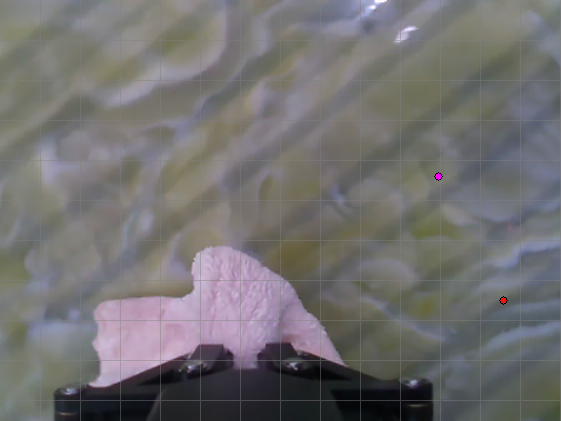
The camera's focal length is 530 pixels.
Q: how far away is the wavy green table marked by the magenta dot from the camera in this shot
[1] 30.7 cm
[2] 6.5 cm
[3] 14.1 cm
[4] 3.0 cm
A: 1
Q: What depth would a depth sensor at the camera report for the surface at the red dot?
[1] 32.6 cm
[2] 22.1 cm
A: 1
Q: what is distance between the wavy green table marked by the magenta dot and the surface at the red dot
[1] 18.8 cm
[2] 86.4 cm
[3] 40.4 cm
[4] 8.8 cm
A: 4
